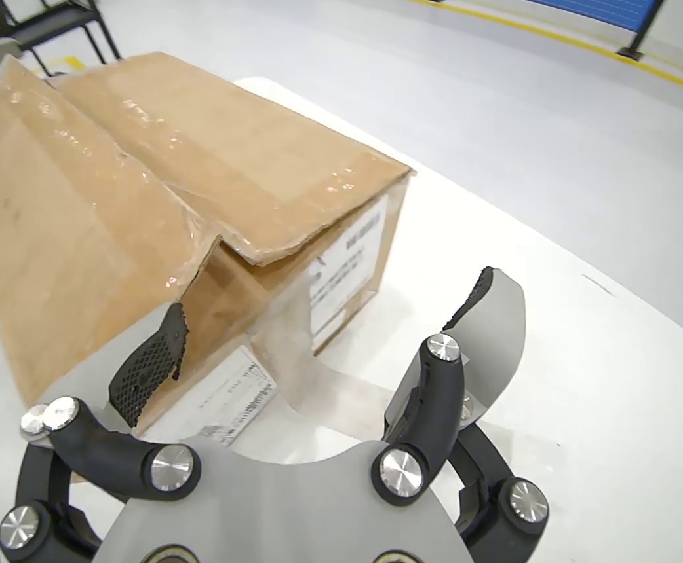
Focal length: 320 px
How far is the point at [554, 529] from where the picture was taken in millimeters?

247

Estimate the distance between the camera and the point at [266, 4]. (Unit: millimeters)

2363

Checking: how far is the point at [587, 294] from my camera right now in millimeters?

342

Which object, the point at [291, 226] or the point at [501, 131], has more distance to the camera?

point at [501, 131]

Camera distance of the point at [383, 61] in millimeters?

1820

